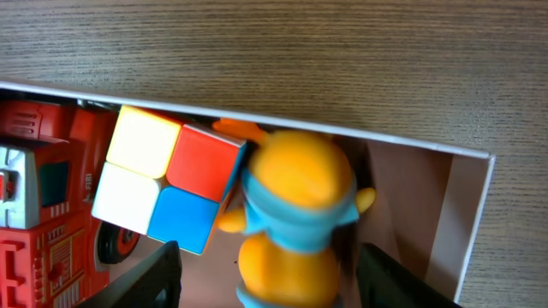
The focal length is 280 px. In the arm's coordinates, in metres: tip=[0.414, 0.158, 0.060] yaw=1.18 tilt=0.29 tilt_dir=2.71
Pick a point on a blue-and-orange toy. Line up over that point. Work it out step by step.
Blue-and-orange toy: at (305, 200)
Where the gripper would land: (270, 229)
Offset right in the image ≈ 0.014 m
Offset up in the image ≈ 0.013 m
Image right, in the arm's axes = (cos(yaw), sin(yaw)) = (cos(1.18), sin(1.18)) = (0.381, 0.925)
Image up, in the arm's axes = (-sin(yaw), cos(yaw)) = (-0.925, 0.381)
Move = offset right · image right + offset up · image up = 0.014 · (0.381, 0.925) + 0.013 · (-0.925, 0.381) = (-0.007, 0.018) m
New position = tip + move = (0.414, 0.158) + (-0.007, 0.018) = (0.407, 0.176) m
Length of the move = √((-0.007)² + 0.018²) = 0.019 m
Lined up already (within 0.02 m)? 0.019 < 0.02, so yes
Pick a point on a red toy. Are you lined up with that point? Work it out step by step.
Red toy: at (57, 243)
Where the gripper would land: (270, 229)
Offset right in the image ≈ -0.088 m
Offset up in the image ≈ -0.006 m
Image right, in the arm's axes = (cos(yaw), sin(yaw)) = (cos(1.18), sin(1.18)) = (0.381, 0.925)
Image up, in the arm's axes = (-sin(yaw), cos(yaw)) = (-0.925, 0.381)
Move = offset right · image right + offset up · image up = -0.088 · (0.381, 0.925) + (-0.006) · (-0.925, 0.381) = (-0.028, -0.084) m
New position = tip + move = (0.414, 0.158) + (-0.028, -0.084) = (0.386, 0.074) m
Length of the move = √((-0.028)² + (-0.084)²) = 0.089 m
Lined up (within 0.02 m)? 0.089 ≥ 0.02, so no
